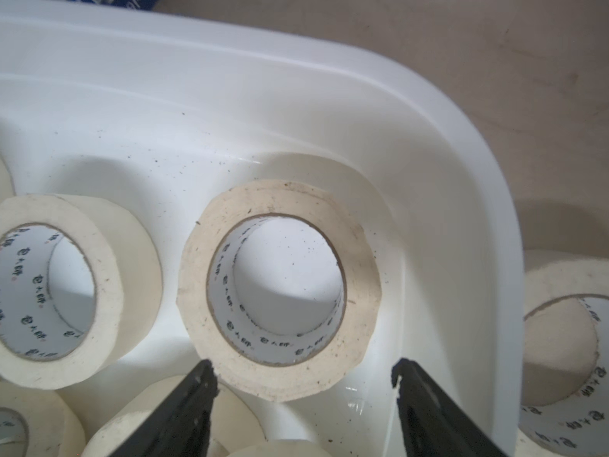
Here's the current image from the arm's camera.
Keeping the gripper fixed, which way in the image must the cream masking-tape roll at [0, 419] be moved to line up with it: left or right?
Answer: right
Using the cream masking-tape roll at [0, 419] as the origin, is the art tape roll at [62, 289] up or down along the image's vertical axis?
Answer: up
Does shifting the gripper rightward move it toward the art tape roll at [62, 289]? (Y/N)
Answer: N
Is advancing the gripper 0.052 m enough to take its fingertips past the art tape roll at [62, 289]? (Y/N)
Answer: N
